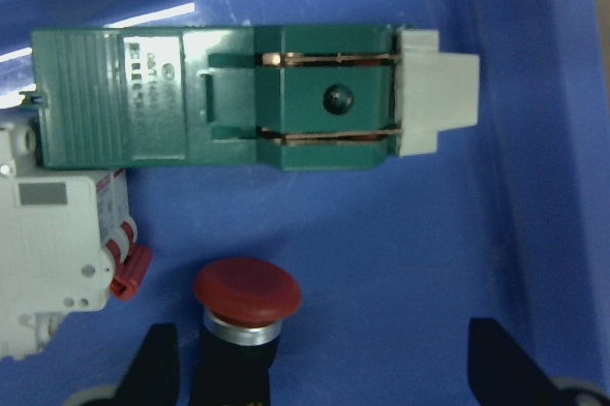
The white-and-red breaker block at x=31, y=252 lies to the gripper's left.
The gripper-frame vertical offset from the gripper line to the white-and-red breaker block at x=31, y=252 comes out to 3.0 centimetres up.
